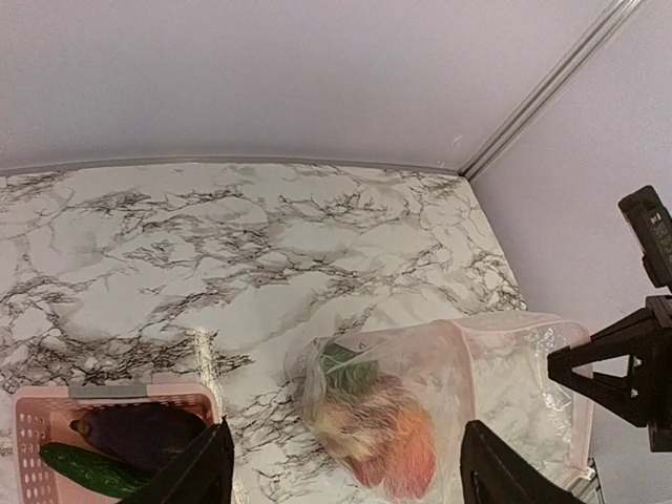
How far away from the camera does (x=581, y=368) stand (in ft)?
0.61

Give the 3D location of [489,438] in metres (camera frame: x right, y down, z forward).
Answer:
(0.038, 0.046, 0.078)

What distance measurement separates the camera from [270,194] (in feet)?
1.79

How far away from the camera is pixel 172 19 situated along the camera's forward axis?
32.5 cm

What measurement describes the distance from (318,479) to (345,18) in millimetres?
585

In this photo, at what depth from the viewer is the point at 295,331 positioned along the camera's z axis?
454 millimetres

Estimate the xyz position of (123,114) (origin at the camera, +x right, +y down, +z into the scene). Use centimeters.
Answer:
(-31.6, -20.7, 41.6)

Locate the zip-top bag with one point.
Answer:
[494,368]

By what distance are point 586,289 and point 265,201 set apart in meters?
0.61

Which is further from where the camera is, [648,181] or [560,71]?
[560,71]

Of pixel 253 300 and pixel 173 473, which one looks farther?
pixel 253 300

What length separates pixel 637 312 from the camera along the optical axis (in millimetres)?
171

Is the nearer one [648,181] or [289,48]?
[289,48]

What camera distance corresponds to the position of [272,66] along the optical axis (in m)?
0.44

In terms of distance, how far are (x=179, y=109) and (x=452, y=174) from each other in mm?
597

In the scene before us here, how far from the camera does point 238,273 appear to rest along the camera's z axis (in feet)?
1.52

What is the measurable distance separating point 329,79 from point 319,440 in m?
0.49

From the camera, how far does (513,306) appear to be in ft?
2.14
